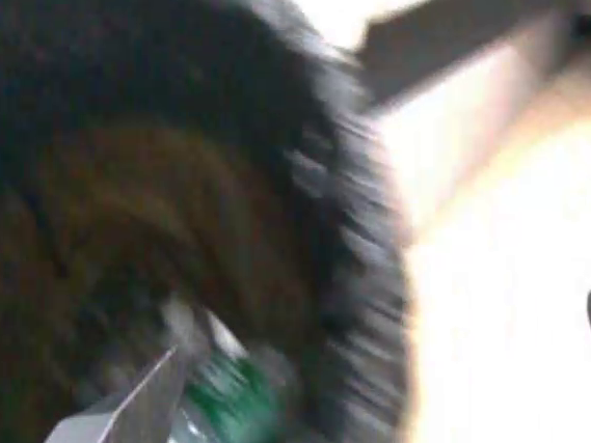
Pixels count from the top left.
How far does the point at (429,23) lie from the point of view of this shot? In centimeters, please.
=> ~81.5 centimeters
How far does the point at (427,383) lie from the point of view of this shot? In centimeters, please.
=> ~60.9 centimeters
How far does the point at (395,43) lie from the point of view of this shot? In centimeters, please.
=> ~78.0 centimeters
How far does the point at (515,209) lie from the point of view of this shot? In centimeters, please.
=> ~82.9 centimeters
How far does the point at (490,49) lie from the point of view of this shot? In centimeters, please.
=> ~92.3 centimeters
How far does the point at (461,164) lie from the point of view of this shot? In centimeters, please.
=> ~96.3 centimeters
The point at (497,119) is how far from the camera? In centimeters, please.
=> ~103.2 centimeters
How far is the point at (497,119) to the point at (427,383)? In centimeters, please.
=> ~58.6 centimeters
